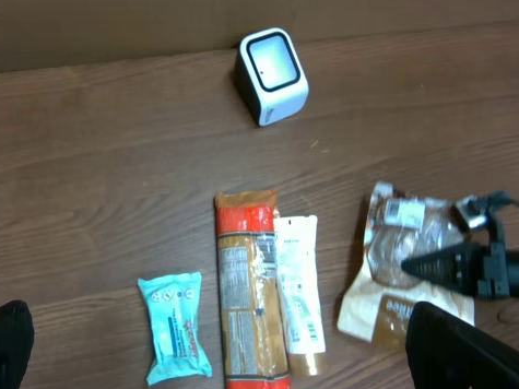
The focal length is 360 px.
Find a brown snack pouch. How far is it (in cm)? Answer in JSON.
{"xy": [246, 210], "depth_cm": 50.6}
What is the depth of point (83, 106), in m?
0.573
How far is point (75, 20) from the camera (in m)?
0.532
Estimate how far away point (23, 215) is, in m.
0.504
